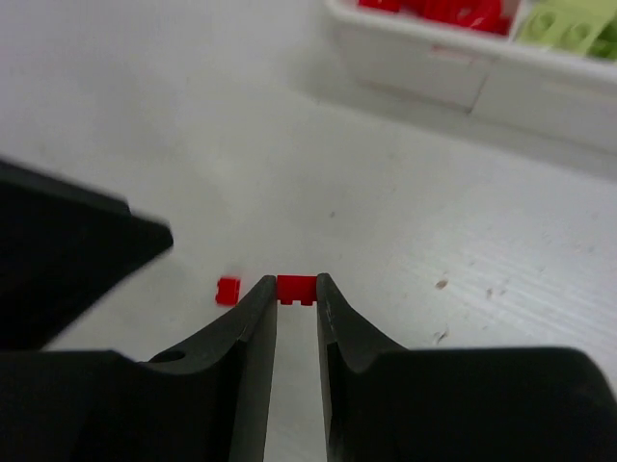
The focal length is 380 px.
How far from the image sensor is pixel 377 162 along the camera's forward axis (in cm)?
22.2

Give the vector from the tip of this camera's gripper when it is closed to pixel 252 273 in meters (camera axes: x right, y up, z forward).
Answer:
(-0.028, -0.004, 0.068)

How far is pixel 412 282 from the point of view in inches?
8.07

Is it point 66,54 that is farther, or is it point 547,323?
point 66,54

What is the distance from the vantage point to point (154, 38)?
26.3cm

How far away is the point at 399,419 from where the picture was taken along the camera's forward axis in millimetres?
38

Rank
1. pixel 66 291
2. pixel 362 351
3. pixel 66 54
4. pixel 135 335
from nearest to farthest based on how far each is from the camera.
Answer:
pixel 362 351
pixel 66 291
pixel 135 335
pixel 66 54

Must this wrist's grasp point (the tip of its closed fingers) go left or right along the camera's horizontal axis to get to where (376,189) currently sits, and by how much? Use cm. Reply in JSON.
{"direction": "right", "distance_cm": 4.3}

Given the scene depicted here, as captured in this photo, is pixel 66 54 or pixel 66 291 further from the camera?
pixel 66 54

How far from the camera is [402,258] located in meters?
0.208

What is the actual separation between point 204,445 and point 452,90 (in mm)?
203

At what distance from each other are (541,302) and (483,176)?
73 mm

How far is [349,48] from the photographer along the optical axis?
20.0 cm

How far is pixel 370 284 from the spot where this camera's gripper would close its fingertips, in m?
0.070

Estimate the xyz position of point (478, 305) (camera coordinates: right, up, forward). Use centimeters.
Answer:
(8.8, -3.8, 19.8)

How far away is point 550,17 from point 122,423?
0.226m

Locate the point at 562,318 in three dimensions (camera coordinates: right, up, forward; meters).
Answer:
(0.128, -0.043, 0.191)

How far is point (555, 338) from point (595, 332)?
19 mm

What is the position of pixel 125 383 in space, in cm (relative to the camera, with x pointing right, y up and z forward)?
(-2.0, -1.6, 4.0)

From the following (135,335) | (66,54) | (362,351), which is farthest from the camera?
(66,54)

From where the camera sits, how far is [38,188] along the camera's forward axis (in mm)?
112

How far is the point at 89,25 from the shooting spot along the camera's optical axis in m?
0.274

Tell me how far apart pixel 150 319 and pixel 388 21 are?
0.199 meters

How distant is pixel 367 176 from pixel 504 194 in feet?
0.249

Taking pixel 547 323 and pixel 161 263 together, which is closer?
pixel 547 323

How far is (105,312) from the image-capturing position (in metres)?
0.224

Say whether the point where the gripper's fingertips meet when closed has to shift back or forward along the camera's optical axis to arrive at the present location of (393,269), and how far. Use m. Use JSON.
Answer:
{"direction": "forward", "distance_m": 0.058}
